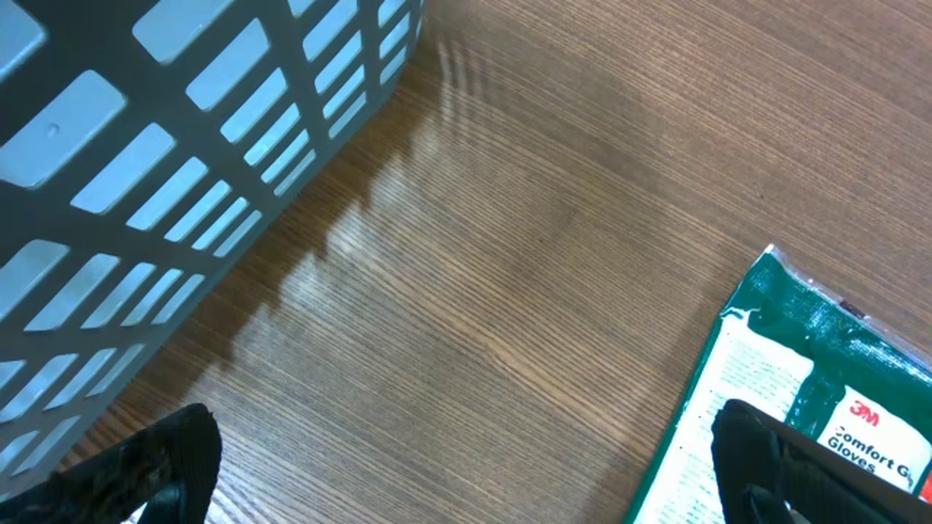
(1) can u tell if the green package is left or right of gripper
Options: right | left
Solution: right
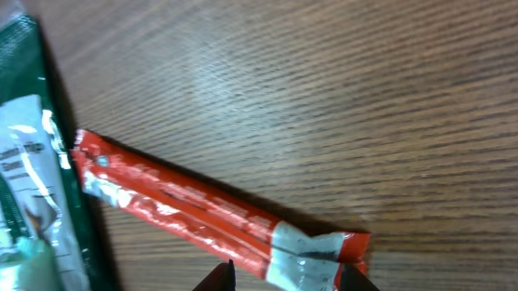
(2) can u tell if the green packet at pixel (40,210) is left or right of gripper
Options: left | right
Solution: left
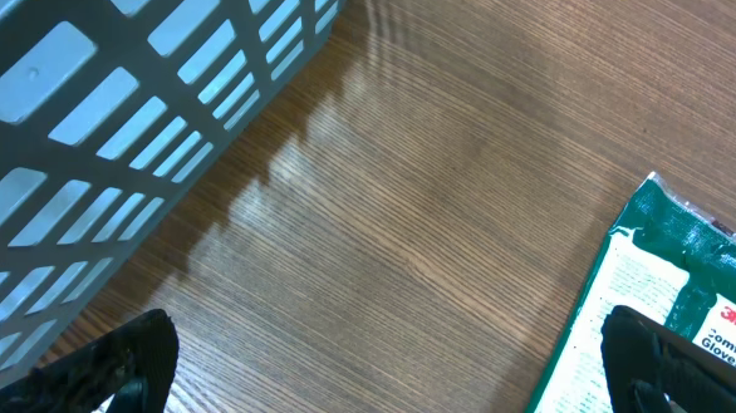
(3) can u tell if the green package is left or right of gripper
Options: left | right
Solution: right
